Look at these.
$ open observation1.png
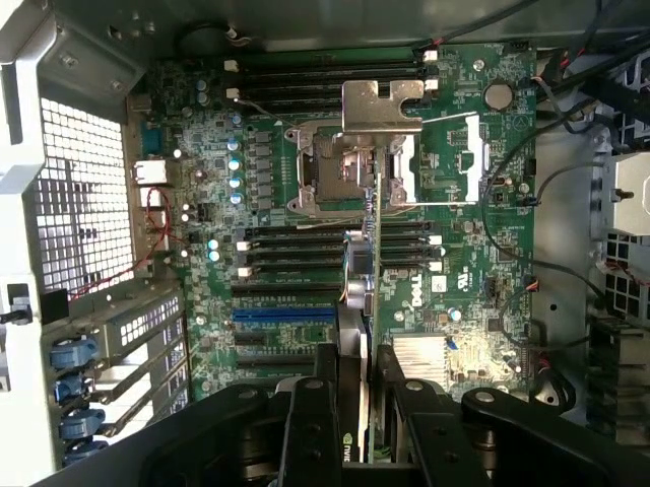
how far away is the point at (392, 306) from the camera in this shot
0.325 m
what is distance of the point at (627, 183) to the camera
0.224 m
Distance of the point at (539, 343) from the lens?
0.334 m
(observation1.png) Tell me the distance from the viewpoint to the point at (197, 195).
0.322 m
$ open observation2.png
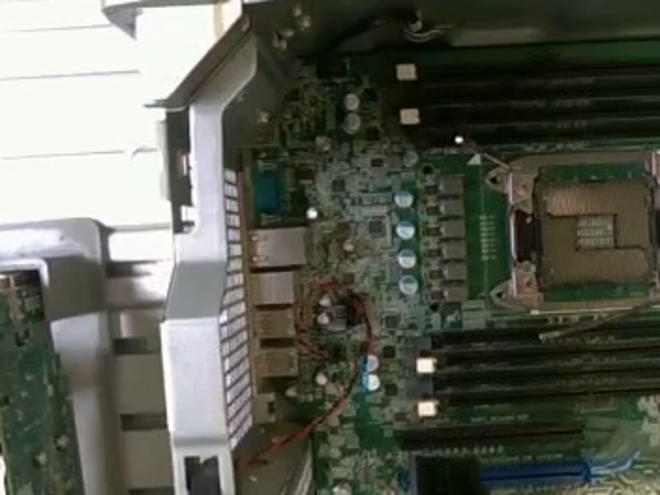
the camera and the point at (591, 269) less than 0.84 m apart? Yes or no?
Yes
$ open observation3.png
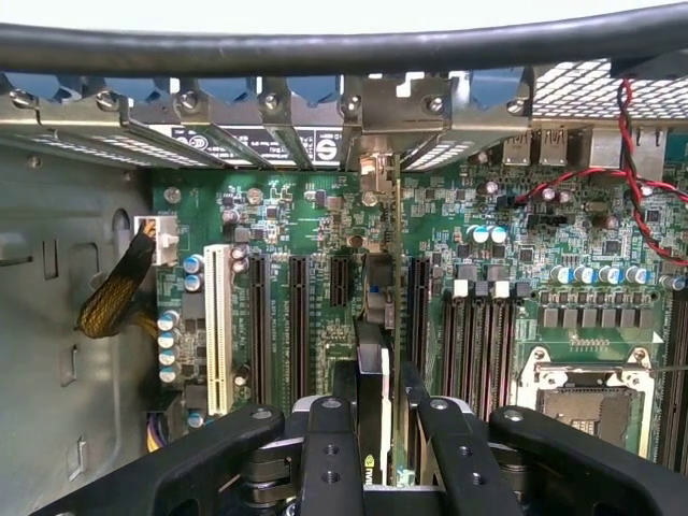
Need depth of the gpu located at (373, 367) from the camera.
0.140 m
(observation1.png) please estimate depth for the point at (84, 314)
0.234 m
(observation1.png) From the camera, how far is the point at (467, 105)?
0.303 m
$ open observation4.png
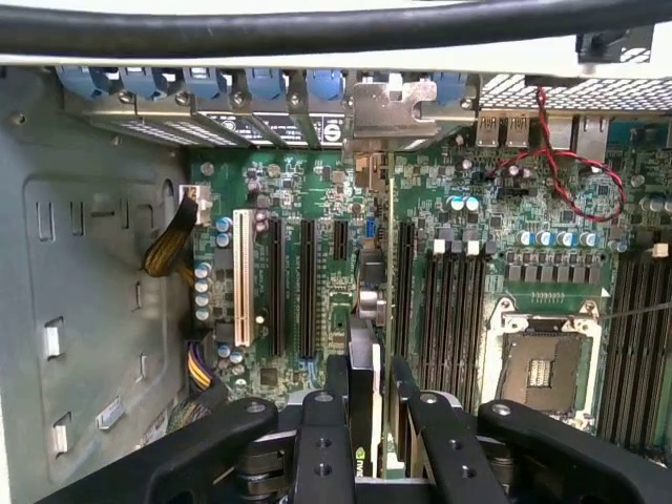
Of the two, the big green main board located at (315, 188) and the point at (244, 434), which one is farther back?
The big green main board located at (315, 188)
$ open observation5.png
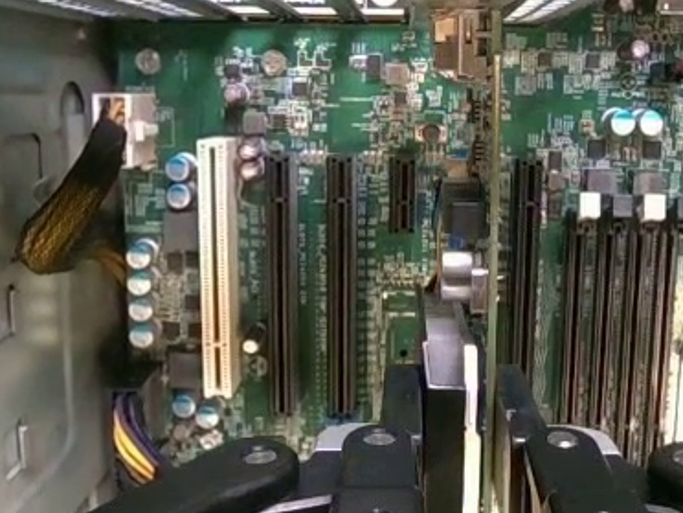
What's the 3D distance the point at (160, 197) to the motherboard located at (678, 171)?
0.175 m
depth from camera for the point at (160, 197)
0.249 m
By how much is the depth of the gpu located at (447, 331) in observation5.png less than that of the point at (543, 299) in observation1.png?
0.179 m
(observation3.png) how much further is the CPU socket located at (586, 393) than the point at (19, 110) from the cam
0.126 m
